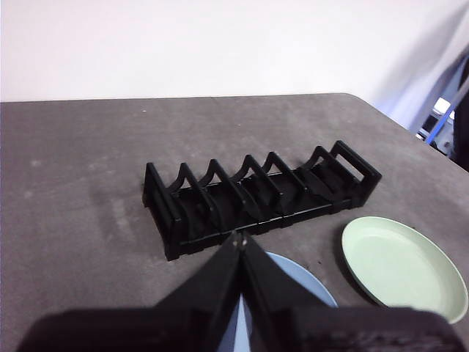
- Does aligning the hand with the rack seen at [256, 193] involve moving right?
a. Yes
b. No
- a. Yes
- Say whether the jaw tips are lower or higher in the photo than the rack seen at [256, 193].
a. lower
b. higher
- a. lower
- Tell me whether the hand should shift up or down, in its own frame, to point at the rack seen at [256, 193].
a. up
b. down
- b. down
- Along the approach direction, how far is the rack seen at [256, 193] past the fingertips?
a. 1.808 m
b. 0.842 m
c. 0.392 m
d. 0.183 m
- c. 0.392 m
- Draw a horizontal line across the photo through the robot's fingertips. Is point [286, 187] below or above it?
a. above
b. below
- a. above
